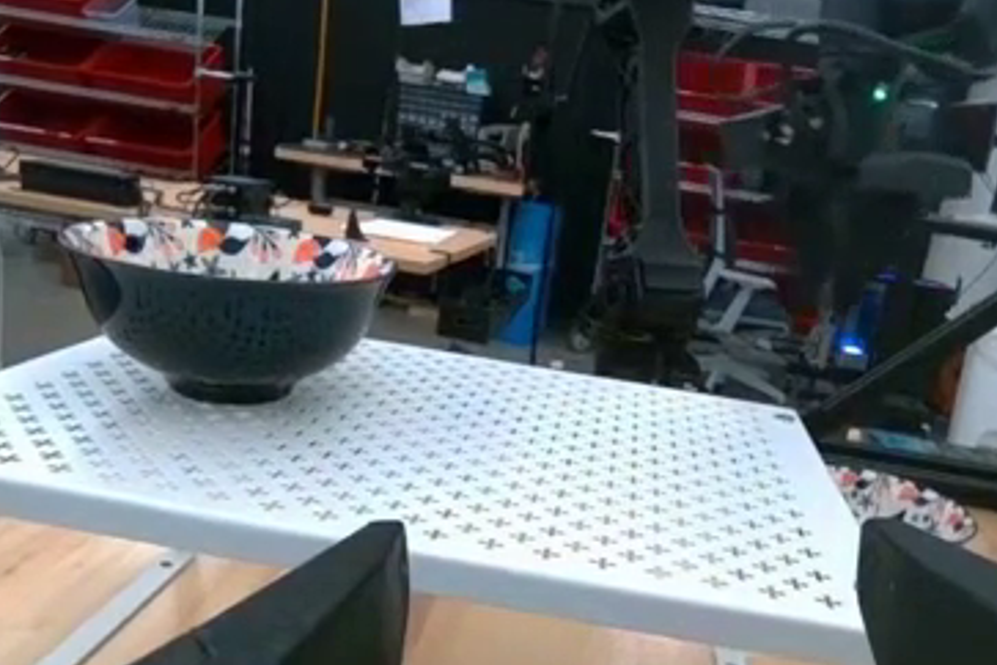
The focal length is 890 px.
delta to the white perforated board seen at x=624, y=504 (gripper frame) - right by 1.0 cm, down by 7.2 cm and forward by 16.7 cm
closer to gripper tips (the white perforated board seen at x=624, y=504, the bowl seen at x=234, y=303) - the white perforated board
